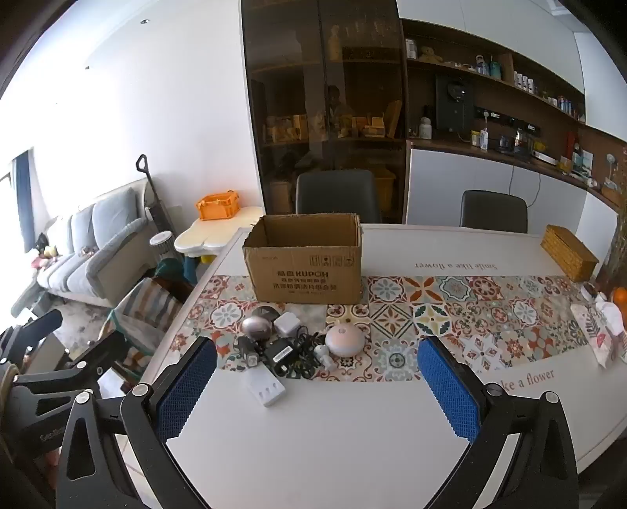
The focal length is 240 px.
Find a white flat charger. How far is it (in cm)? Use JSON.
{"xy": [265, 388], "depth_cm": 35.1}
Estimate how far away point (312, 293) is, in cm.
49.9
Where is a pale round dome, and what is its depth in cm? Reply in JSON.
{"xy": [344, 340], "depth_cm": 40.4}
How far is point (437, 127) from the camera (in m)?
1.19
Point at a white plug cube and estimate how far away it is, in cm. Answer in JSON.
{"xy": [287, 323], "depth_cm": 44.8}
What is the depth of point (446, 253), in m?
0.65
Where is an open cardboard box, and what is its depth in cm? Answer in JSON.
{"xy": [308, 260], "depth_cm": 44.6}
